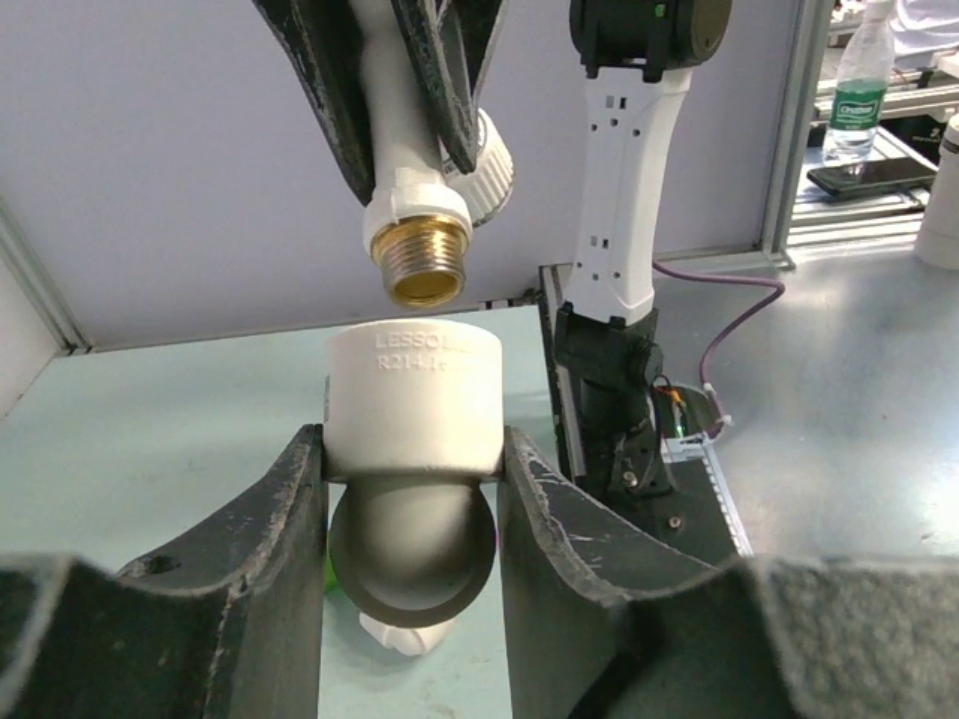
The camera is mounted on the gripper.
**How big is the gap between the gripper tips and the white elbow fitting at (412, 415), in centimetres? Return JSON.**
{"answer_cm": 3.2}

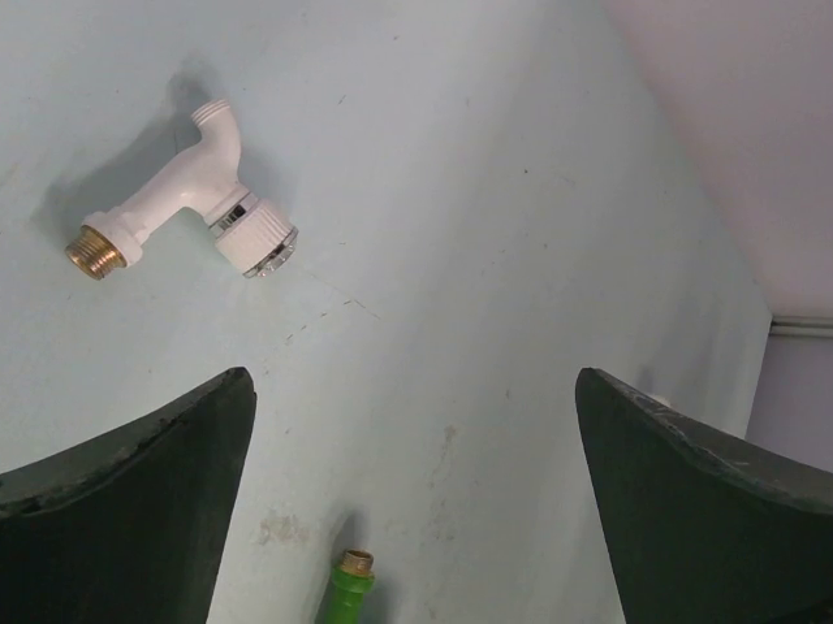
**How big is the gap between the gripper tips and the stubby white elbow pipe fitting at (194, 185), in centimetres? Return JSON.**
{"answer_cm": 18.1}

